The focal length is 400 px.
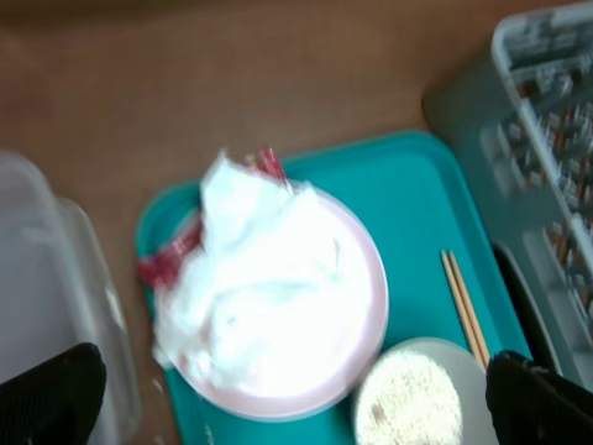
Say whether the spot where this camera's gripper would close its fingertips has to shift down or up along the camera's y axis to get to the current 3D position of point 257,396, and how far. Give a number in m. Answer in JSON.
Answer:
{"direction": "down", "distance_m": 0.101}

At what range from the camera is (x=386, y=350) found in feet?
1.142

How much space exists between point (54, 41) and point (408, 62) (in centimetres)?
34.0

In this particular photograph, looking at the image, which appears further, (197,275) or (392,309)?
(392,309)

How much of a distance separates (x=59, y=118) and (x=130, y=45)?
9.3 cm

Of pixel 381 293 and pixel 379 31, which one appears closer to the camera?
pixel 381 293

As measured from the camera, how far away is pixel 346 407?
0.332m

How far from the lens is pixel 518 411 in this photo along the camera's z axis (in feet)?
0.271

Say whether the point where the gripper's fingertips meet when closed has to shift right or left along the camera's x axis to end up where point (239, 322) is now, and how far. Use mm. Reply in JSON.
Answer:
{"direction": "left", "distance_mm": 42}

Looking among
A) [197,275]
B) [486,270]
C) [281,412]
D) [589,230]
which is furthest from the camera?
[589,230]

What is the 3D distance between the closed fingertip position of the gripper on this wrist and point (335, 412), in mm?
266

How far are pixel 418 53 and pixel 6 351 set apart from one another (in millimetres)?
461

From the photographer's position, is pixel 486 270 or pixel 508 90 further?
pixel 486 270

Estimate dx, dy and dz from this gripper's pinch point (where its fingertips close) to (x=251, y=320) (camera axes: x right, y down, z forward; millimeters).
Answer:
(-34, 41, 210)

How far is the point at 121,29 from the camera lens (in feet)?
1.212

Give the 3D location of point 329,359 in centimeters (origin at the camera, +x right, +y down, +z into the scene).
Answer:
(2.7, 11.2, 32.7)

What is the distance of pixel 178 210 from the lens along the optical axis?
0.339 meters

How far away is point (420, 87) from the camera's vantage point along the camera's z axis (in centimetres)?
41.8

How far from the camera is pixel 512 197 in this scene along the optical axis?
0.341m

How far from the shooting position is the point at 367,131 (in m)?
0.395

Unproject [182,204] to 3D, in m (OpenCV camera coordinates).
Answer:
(-0.096, -0.015, 0.339)

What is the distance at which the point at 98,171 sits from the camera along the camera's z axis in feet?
1.112

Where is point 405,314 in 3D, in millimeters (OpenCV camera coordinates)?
(98, 82, 359)

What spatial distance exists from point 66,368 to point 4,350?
0.283m

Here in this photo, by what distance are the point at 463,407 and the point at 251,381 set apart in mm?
175

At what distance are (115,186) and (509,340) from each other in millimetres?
377

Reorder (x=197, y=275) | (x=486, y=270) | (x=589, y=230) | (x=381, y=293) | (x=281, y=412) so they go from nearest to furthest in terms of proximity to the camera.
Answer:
(x=197, y=275) → (x=281, y=412) → (x=381, y=293) → (x=486, y=270) → (x=589, y=230)
